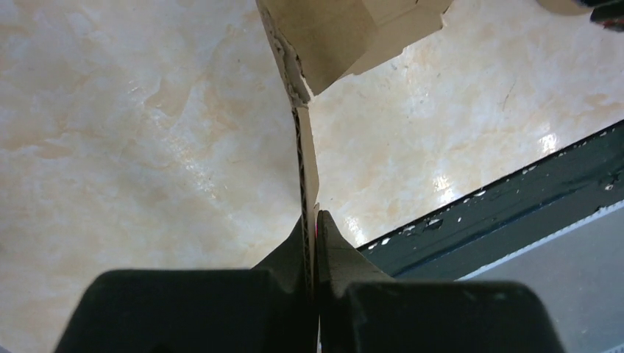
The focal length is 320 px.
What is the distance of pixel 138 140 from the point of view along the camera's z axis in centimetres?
28.5

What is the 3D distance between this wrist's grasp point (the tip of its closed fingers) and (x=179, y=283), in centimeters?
11.7

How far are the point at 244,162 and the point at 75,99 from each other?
0.486ft

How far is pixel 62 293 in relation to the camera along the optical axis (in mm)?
340

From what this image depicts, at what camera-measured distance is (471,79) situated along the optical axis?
31.3 cm

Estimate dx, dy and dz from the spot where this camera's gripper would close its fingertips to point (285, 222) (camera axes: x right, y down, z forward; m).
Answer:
(-0.034, 0.031, 0.200)

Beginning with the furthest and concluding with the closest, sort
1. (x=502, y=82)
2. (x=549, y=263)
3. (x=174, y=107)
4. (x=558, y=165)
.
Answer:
(x=549, y=263), (x=558, y=165), (x=502, y=82), (x=174, y=107)

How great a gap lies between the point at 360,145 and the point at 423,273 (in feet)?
0.658

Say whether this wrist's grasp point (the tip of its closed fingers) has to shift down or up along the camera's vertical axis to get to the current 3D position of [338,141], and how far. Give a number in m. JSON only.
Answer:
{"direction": "up", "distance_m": 0.054}

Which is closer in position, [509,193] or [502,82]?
[502,82]

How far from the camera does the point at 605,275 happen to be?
0.483 m

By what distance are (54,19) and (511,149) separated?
44.5 cm

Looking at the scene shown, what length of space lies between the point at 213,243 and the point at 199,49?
7.75 inches

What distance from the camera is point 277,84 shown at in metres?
0.284

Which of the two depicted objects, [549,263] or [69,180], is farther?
[549,263]

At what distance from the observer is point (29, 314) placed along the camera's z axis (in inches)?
13.54

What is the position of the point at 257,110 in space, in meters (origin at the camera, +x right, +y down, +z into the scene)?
(-0.054, -0.061, 0.292)

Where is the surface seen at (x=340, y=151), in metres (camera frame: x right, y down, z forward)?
(0.024, -0.025, 0.324)

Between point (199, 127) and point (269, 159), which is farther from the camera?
point (269, 159)

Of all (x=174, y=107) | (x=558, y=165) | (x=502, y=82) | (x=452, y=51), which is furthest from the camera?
(x=558, y=165)

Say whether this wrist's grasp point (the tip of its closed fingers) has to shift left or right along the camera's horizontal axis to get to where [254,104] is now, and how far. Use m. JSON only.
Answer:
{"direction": "left", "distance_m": 0.056}

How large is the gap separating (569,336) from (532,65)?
49.1 centimetres

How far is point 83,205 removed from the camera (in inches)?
11.88

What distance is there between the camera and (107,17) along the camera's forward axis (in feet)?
0.790

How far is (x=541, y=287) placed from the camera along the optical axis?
46.7 cm

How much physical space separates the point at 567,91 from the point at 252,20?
334 mm

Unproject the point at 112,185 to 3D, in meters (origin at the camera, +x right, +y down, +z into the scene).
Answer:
(-0.193, 0.009, 0.299)
